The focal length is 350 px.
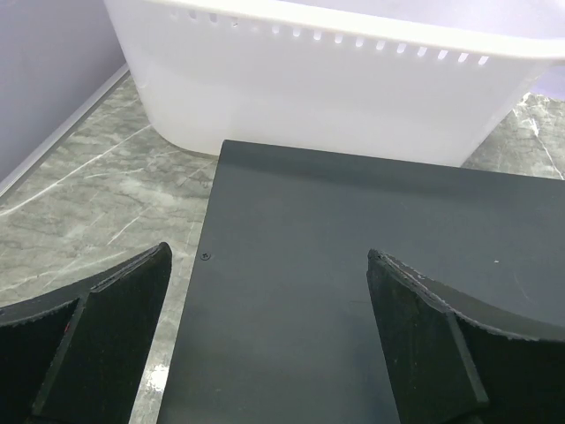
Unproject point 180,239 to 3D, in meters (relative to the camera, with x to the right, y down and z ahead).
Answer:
(-0.076, 0.019, 0.259)

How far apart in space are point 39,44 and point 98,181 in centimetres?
14.8

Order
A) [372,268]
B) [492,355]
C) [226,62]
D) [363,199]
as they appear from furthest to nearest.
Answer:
[363,199] → [226,62] → [372,268] → [492,355]

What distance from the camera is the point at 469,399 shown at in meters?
0.069

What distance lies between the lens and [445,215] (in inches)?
9.57

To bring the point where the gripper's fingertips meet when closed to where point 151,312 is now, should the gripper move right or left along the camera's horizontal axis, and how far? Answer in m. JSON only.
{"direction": "left", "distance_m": 0.043}

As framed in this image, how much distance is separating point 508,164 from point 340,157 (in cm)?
20.0

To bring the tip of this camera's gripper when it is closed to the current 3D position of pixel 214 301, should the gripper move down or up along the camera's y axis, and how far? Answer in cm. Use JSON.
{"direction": "down", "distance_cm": 3.0}

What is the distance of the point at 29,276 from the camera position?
232 millimetres

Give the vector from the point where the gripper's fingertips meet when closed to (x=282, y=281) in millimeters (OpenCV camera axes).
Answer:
(6, 21, 51)

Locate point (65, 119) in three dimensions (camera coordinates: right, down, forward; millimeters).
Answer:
(-222, -97, 352)

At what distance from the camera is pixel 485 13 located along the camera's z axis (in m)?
0.323

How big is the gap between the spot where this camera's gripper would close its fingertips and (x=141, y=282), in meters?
0.052

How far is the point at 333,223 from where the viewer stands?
22.7 centimetres

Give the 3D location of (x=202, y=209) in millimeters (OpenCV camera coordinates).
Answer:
(-63, -4, 277)

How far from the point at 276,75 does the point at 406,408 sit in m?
0.188

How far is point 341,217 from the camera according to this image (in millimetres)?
231

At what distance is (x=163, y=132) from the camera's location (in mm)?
295

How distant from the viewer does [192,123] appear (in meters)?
0.269

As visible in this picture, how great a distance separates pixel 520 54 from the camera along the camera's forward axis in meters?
0.177

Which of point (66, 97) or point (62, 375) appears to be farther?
point (66, 97)

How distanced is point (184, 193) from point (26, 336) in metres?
0.224

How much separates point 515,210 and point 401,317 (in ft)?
0.660

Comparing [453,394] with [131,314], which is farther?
[131,314]

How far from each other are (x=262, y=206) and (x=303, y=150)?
0.209 feet

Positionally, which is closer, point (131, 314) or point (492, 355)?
point (492, 355)

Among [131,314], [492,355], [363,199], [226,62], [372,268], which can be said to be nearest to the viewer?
[492,355]
